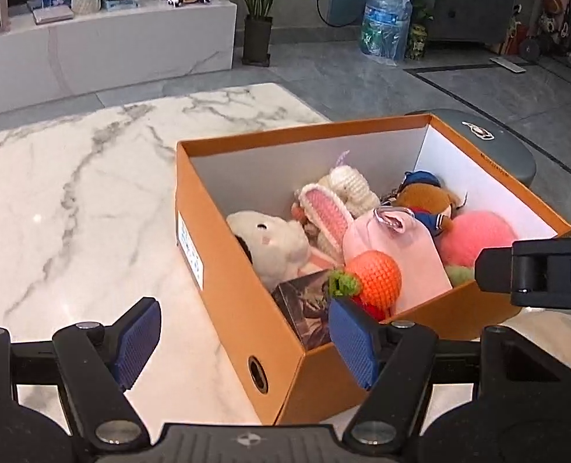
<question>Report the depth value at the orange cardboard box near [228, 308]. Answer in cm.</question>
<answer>About 31 centimeters</answer>
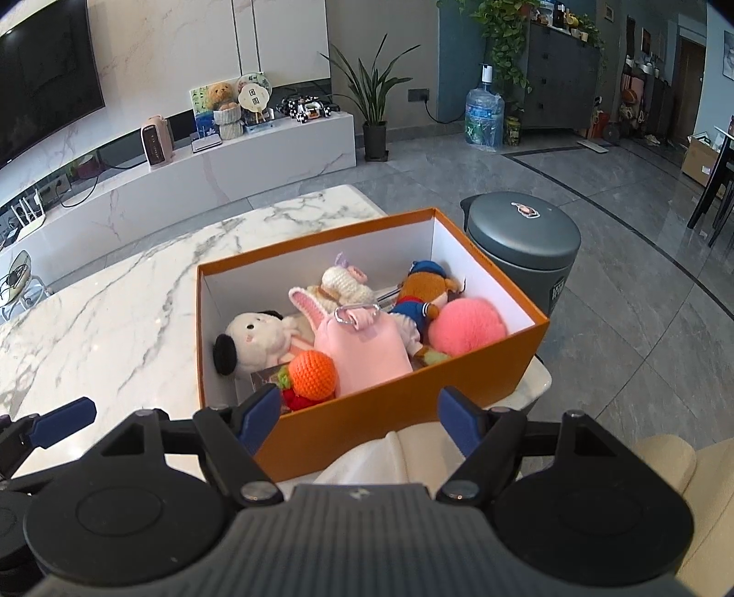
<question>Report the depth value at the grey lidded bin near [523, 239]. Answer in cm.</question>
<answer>About 58 centimeters</answer>
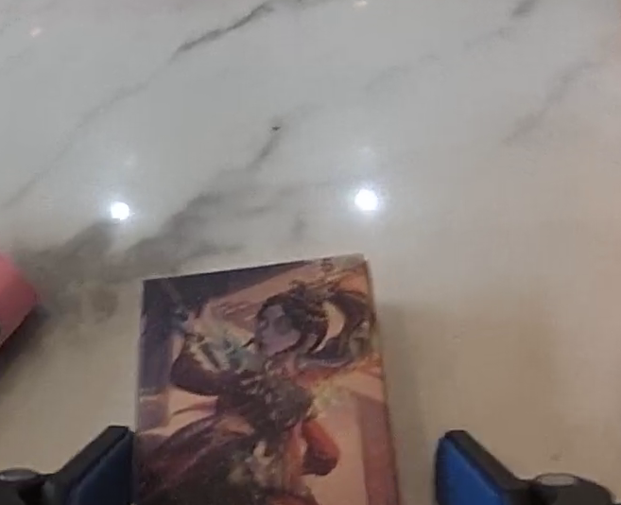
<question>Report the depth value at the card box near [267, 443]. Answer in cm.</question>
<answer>About 13 centimeters</answer>
